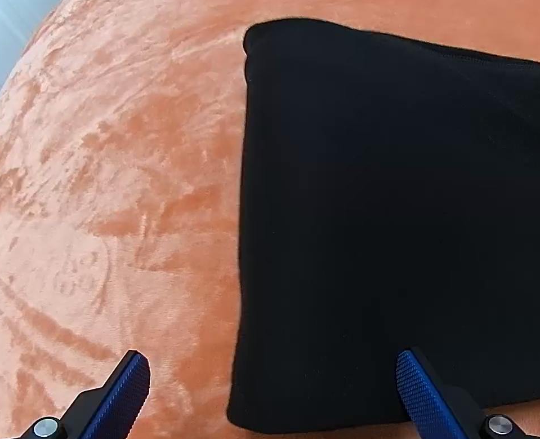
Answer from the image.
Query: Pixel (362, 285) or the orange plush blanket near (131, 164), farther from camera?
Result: The orange plush blanket near (131, 164)
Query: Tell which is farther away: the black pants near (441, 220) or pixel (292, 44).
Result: Pixel (292, 44)
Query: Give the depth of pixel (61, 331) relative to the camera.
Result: 200 mm
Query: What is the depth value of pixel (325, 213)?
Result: 146 mm
